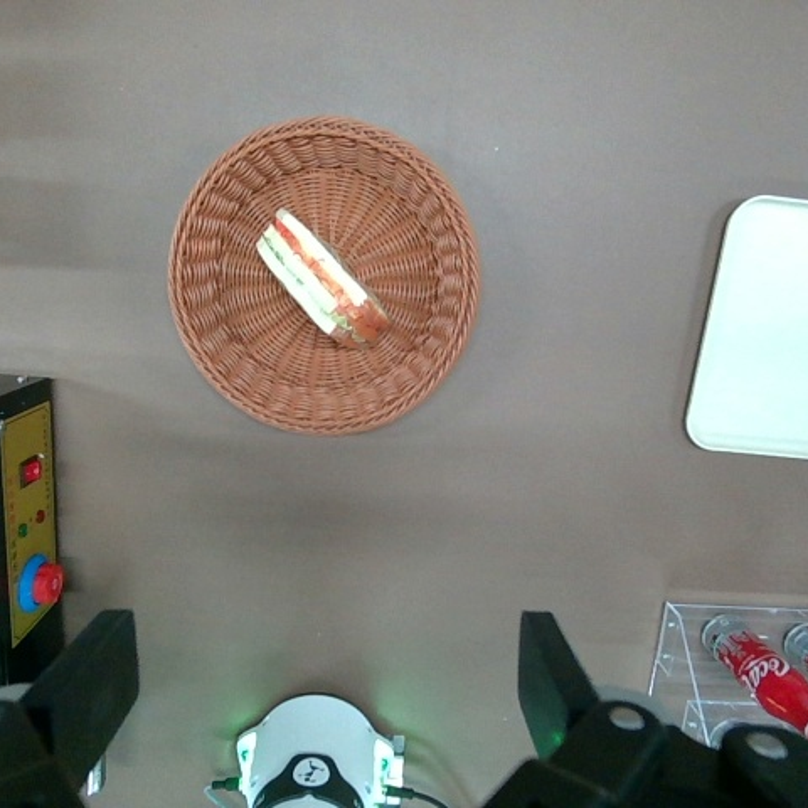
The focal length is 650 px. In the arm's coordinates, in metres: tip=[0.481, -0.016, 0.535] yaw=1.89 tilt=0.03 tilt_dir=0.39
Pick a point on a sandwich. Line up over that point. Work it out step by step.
Sandwich: pixel (320, 280)
Where the gripper would land: (365, 364)
Gap right in the picture ≈ -0.036 m
Gap up in the picture ≈ 0.085 m
Picture right, in the arm's axes = (cos(yaw), sin(yaw)) = (cos(1.89), sin(1.89)) = (-0.314, 0.949)
Picture up, in the arm's axes = (-sin(yaw), cos(yaw)) = (-0.949, -0.314)
Move = gap right · picture right + gap up · picture up = -0.036 · (-0.314, 0.949) + 0.085 · (-0.949, -0.314) = (-0.069, -0.061) m
New position = tip + move = (0.481, -0.016) + (-0.069, -0.061) = (0.412, -0.077) m
Length of the move = √((-0.069)² + (-0.061)²) = 0.092 m
Lined up before the move (within 0.02 m)? 0.092 ≥ 0.02, so no
